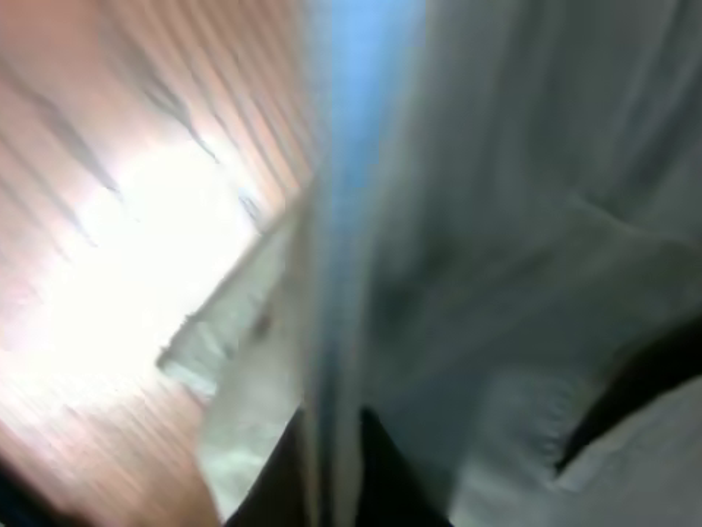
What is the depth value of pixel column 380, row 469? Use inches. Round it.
approx. 3 inches
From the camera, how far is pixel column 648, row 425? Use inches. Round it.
approx. 9 inches
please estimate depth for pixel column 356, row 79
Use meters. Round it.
approx. 0.17 meters
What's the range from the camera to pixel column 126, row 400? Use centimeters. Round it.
approx. 23 centimeters
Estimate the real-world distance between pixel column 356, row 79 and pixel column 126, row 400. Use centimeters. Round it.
approx. 18 centimeters
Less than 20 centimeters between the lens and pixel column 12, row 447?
no
